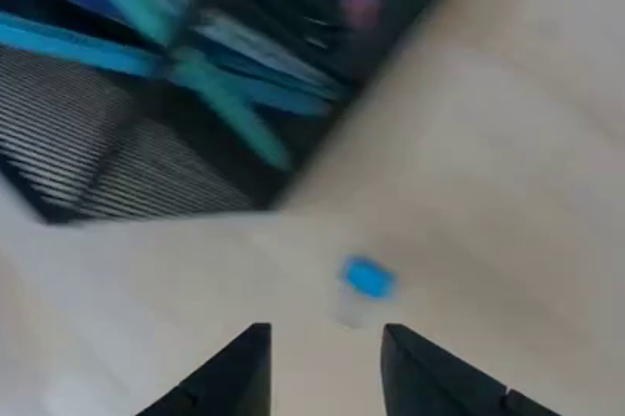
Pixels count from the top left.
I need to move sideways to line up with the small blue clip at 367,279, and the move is 1.8 centimeters right.
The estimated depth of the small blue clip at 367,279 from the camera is 16.6 centimeters.
